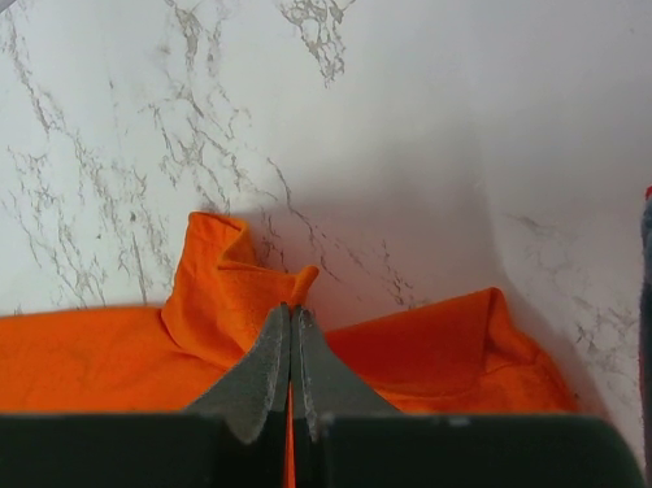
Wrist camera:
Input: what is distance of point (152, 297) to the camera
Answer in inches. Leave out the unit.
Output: 11.8
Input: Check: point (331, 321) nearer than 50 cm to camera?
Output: Yes.
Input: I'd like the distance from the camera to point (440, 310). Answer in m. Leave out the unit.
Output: 0.203
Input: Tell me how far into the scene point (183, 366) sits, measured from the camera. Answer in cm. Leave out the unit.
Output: 28.5
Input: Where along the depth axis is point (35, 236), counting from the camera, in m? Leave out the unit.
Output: 0.361
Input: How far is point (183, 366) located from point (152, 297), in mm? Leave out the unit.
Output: 47
